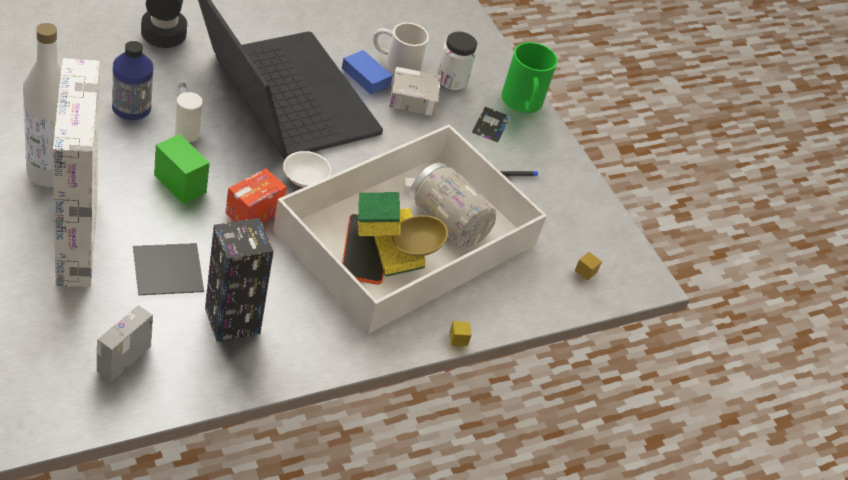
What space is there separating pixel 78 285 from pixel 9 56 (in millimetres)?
562

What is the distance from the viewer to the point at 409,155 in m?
2.32

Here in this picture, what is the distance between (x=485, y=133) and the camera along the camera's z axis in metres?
2.46

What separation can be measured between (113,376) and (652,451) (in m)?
1.57

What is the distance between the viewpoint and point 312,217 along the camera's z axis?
2227 millimetres

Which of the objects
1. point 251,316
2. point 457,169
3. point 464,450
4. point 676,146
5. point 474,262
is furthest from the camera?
point 676,146

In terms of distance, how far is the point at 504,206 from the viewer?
230.7 cm

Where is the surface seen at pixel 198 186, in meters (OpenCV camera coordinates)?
(-0.379, -0.090, 2.193)

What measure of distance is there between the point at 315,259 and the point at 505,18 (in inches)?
87.03

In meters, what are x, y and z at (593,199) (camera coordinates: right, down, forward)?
(0.311, -0.074, 2.397)

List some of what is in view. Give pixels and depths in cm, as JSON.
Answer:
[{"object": "box", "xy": [367, 72], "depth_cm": 247.9}, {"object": "bowl", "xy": [421, 235], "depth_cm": 217.0}]

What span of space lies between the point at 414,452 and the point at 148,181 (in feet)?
3.43

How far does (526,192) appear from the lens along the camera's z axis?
2.38m

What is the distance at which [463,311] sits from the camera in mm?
2151

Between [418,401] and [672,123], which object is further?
[672,123]

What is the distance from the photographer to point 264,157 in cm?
230.8

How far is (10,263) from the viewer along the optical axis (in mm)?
2040

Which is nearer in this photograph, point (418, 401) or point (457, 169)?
point (457, 169)
